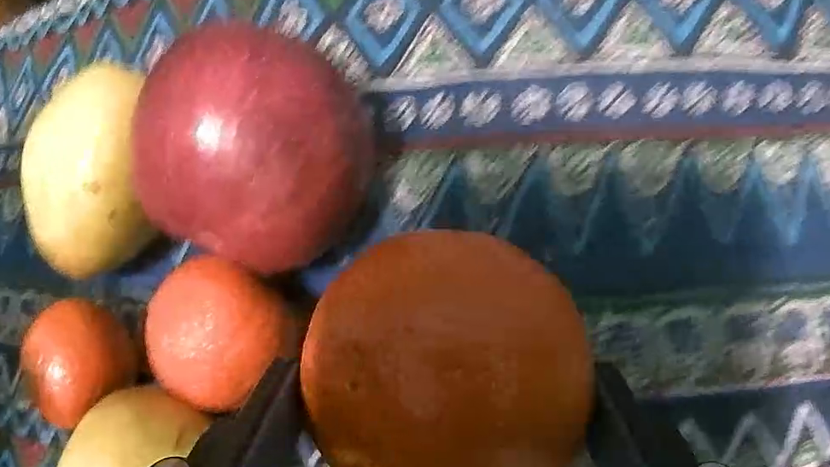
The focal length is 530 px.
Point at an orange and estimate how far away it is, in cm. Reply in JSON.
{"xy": [446, 353], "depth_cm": 8.8}
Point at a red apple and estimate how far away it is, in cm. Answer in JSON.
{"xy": [251, 141], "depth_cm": 11.7}
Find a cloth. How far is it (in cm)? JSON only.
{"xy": [773, 110], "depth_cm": 14.5}
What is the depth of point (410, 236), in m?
0.110
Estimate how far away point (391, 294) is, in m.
0.097
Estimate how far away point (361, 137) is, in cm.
13.7
